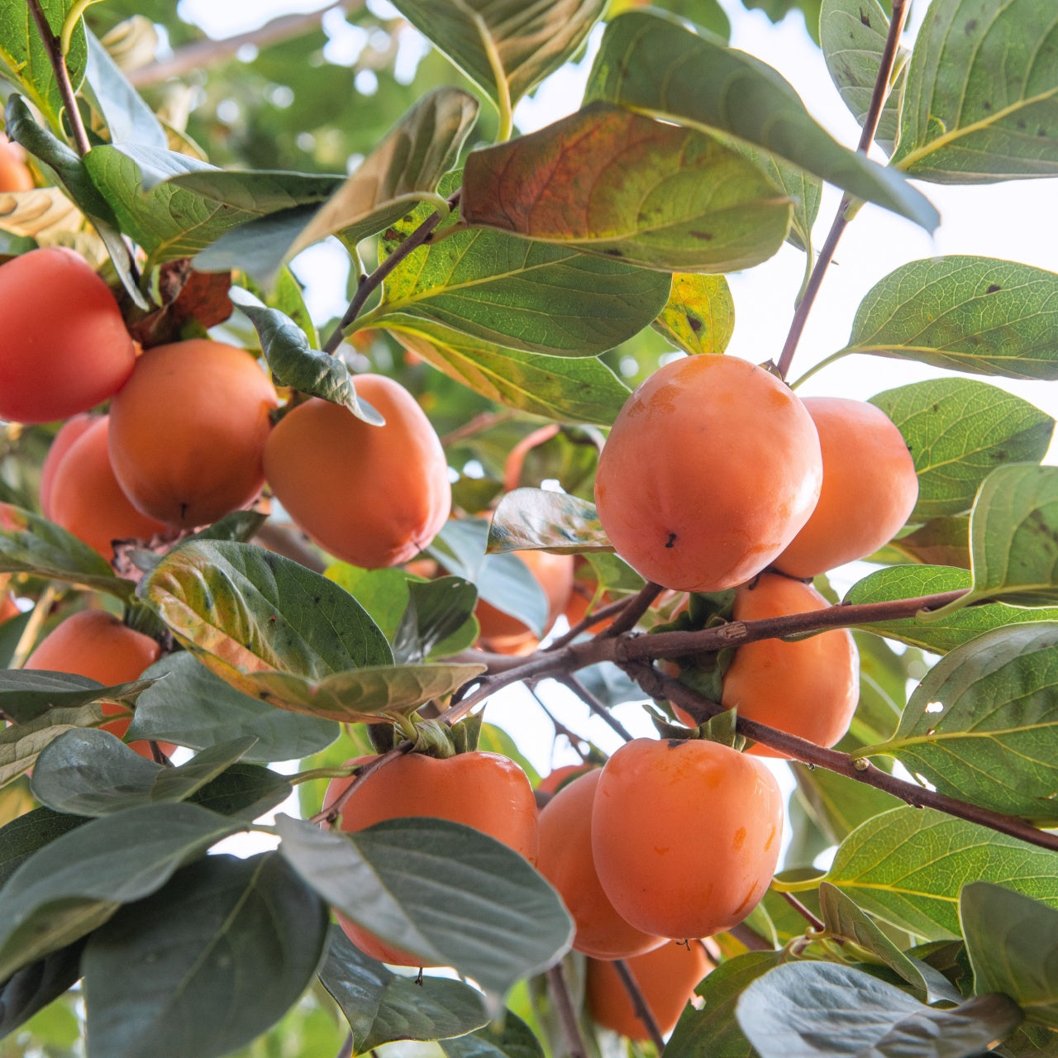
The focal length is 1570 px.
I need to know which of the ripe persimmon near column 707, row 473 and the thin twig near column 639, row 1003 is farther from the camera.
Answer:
The thin twig is further.
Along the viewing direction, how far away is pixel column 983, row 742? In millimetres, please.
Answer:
The depth is 485 mm.
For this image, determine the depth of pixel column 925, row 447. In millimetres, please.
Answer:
Approximately 590 mm.
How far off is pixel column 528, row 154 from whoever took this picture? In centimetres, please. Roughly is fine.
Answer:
43 cm, roughly.
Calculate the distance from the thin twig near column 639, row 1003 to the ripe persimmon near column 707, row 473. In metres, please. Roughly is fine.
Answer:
Approximately 0.25 m.
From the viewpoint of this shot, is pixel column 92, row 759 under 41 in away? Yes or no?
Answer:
yes
